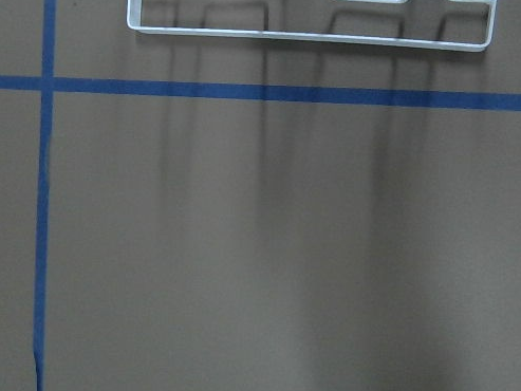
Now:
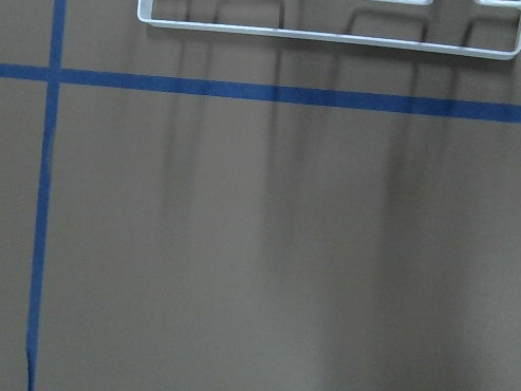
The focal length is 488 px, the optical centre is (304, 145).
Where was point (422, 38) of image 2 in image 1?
[399, 34]
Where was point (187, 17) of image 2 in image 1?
[175, 23]
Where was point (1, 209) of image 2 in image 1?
[1, 217]
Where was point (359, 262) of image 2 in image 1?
[351, 247]
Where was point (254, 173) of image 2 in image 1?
[247, 169]
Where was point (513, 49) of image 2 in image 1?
[483, 41]
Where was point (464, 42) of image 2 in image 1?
[438, 37]
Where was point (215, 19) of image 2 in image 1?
[202, 24]
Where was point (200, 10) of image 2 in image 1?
[187, 15]
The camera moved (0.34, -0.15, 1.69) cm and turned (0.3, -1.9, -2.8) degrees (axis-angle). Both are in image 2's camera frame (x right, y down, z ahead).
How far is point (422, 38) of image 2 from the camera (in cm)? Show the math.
Same point in image 1: (399, 34)
Lens distortion: small
Corrected for the turn = (399, 34) rotated by (-0.3, 1.9, 2.8) degrees = (421, 41)
Shift in y = 41 - 38 = 3 px, too small to triangulate
Depth ≈ 27.9 cm
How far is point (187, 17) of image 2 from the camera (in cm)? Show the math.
Same point in image 1: (175, 23)
Lens distortion: small
Corrected for the turn = (175, 23) rotated by (-0.3, 1.9, 2.8) degrees = (198, 21)
Shift in x = 198 - 187 = 11 px
Pixels from centre = 198 - 304 = -106 px
Depth = (focal length × move right - pixels from centre × move ahead) / shift = (488 × 0.34 - (-106) × 1.69) / 11 = (165.92 - (-179.14)) / 11 = 345.06 / 11 = 31.4 cm
